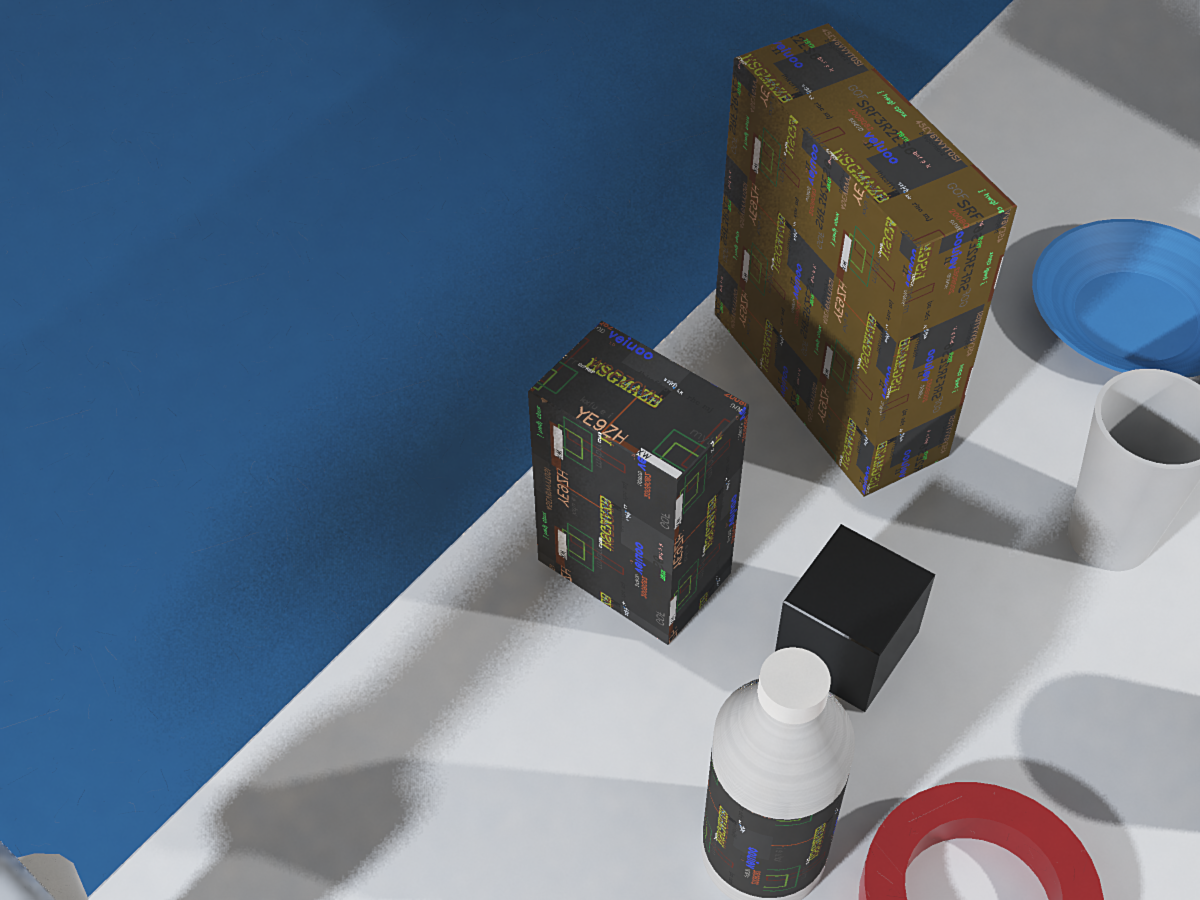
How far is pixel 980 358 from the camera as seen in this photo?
3.356 ft

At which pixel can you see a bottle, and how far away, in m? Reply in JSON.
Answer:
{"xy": [776, 780], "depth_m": 0.700}

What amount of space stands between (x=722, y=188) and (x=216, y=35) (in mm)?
780

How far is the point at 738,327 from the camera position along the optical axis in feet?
3.348

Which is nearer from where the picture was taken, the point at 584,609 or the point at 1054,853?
the point at 1054,853

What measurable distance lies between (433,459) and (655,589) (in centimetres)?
99.1

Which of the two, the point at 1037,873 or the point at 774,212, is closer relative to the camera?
the point at 1037,873

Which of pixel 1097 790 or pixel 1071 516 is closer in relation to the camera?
pixel 1097 790

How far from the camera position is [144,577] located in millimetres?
1726

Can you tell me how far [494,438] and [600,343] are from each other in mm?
1023

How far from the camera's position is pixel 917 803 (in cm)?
80.8

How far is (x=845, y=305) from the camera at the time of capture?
0.881 m

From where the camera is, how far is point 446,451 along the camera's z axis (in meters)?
1.830

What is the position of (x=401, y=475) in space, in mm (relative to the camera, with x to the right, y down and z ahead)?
(-224, 29, 1809)

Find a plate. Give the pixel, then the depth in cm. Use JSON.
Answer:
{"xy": [1124, 294], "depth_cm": 105.1}

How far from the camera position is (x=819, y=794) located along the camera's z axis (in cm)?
70.5

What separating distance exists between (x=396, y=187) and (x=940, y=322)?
135.3 cm

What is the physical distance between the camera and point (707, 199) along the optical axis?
2084 millimetres

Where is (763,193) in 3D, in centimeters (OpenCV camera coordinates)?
(9.3, -14.7, 91.6)
